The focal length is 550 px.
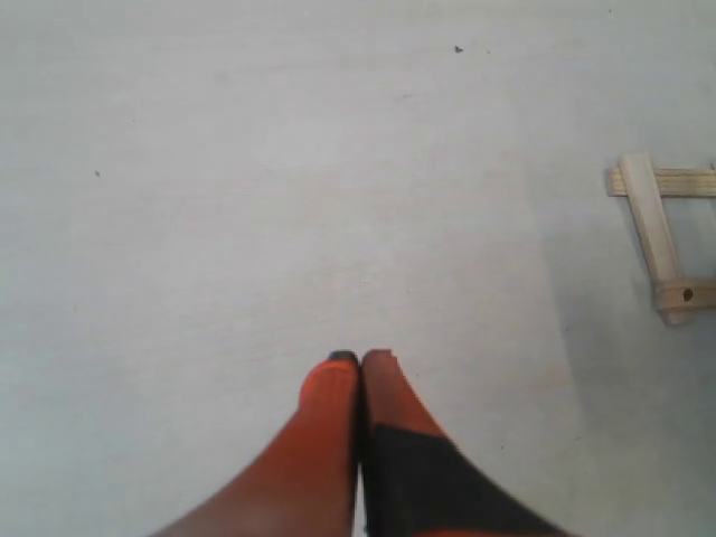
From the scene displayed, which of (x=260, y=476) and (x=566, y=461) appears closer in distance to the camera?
(x=260, y=476)

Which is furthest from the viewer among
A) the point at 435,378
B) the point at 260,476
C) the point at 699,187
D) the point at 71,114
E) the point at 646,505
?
the point at 699,187

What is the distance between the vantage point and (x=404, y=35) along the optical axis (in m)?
0.343

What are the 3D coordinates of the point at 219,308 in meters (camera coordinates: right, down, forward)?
(-0.068, 0.032, 0.276)

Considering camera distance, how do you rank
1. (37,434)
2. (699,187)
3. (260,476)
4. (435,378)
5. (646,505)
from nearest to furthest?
(260,476) < (37,434) < (435,378) < (646,505) < (699,187)

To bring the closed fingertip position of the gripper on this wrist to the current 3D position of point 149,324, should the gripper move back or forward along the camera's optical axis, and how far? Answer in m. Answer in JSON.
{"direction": "forward", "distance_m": 0.146}

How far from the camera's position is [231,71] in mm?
304

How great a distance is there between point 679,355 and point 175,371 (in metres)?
0.307

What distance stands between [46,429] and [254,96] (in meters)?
0.191

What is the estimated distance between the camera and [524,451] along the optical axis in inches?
12.23

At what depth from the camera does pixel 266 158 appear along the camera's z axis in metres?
0.300

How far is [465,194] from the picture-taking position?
0.333m

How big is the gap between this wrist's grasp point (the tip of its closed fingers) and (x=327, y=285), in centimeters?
17.7

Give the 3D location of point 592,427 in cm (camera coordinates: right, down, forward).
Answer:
(13.9, 10.8, 32.6)

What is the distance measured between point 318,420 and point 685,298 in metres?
0.345

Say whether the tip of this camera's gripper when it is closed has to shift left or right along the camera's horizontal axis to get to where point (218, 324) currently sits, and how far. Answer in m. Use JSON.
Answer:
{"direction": "left", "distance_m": 0.070}

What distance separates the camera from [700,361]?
36.0cm

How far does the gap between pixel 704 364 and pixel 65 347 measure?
1.229 ft

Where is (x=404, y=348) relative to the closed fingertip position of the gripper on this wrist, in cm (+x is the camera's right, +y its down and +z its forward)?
(2.5, 2.6, 18.2)

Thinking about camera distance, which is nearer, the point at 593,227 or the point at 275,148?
the point at 275,148

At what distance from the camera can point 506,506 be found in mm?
66

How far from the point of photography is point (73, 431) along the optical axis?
9.74 inches

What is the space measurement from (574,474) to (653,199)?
0.589 ft

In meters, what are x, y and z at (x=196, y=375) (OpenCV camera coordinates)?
(-0.077, 0.064, 0.267)

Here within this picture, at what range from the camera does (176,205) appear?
0.919 ft

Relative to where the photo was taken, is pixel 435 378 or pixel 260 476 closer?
pixel 260 476

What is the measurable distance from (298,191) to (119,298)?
4.11 inches
